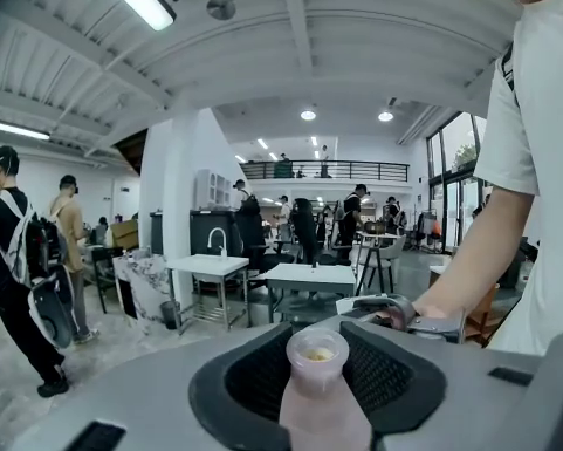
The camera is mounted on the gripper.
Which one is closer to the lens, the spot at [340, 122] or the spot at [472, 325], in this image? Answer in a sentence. From the camera's viewpoint, the closer of the spot at [340, 122] and the spot at [472, 325] is the spot at [472, 325].
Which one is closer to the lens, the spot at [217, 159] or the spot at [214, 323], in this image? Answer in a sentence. From the camera's viewpoint, the closer of the spot at [217, 159] and the spot at [214, 323] is the spot at [214, 323].
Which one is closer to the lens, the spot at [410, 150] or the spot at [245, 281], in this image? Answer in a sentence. From the camera's viewpoint, the closer of the spot at [410, 150] and the spot at [245, 281] is the spot at [245, 281].
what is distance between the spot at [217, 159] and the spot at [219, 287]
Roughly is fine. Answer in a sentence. The direct distance between the spot at [217, 159] and the spot at [219, 287] works out to 346 cm.
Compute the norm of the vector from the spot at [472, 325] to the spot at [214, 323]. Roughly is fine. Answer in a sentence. The straight-line distance between the spot at [472, 325] and the spot at [214, 323] is 302 cm.
